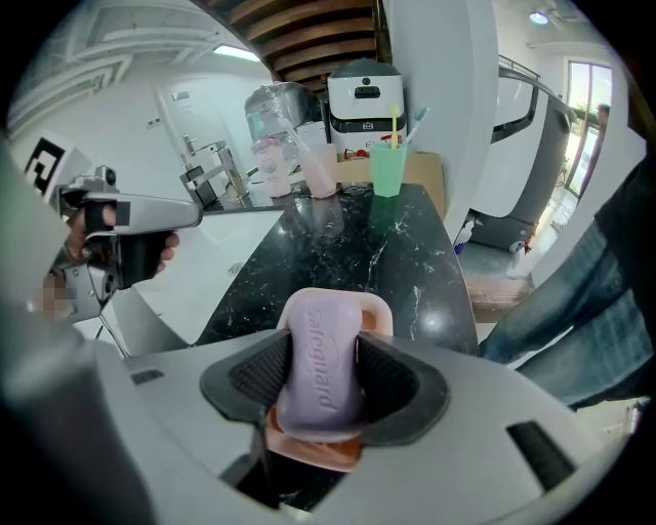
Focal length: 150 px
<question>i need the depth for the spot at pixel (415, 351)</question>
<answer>6.1 cm</answer>
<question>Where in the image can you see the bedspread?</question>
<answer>I'd need a view that shows the bedspread, and this one doesn't.</answer>
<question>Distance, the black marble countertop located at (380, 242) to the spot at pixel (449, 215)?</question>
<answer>59.8 cm</answer>
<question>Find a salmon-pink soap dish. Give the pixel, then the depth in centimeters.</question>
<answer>(378, 310), 11.5 cm</answer>
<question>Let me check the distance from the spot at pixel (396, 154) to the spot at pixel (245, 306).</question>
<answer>32.0 cm</answer>
